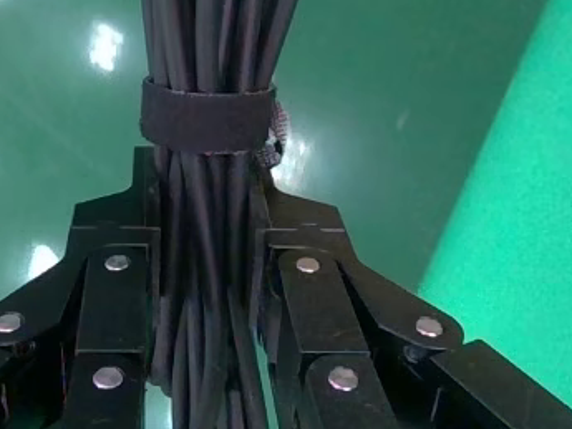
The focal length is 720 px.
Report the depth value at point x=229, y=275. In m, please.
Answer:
0.144 m
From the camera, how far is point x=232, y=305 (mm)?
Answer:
146 mm
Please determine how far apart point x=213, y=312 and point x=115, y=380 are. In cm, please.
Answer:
5.1 cm
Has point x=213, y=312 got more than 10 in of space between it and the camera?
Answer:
nope
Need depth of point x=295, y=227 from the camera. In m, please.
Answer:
0.140 m
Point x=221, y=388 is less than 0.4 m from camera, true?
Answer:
yep
